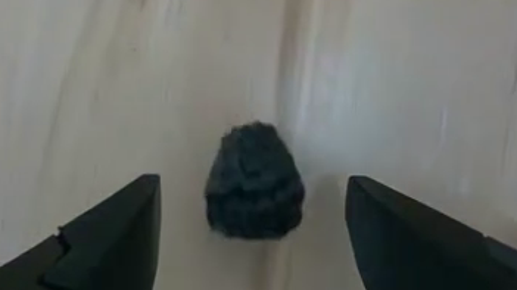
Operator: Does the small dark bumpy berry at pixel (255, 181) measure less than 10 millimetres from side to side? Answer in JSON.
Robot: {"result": false}
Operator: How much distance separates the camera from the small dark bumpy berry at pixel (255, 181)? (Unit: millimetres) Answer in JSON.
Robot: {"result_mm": 111}
